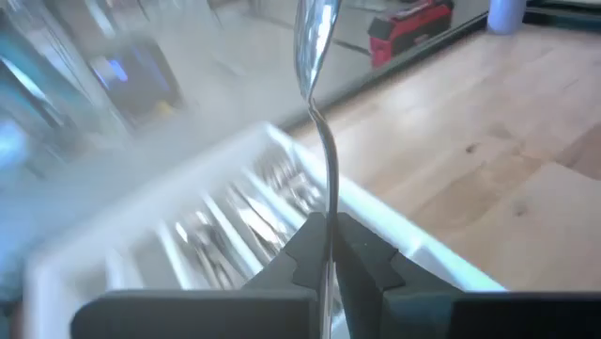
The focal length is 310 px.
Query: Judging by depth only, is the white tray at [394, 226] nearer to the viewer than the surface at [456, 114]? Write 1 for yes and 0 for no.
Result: 1
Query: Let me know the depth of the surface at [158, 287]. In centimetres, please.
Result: 32.1 centimeters
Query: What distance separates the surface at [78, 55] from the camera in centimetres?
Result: 222.6 centimeters
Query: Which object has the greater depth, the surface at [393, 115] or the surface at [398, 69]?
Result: The surface at [398, 69]
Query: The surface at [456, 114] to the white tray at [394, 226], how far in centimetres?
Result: 25.1 centimeters
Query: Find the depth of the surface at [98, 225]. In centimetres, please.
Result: 35.7 centimeters
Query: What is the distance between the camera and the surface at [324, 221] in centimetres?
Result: 9.5 centimeters
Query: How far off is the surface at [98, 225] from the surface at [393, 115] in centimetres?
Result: 42.3 centimeters
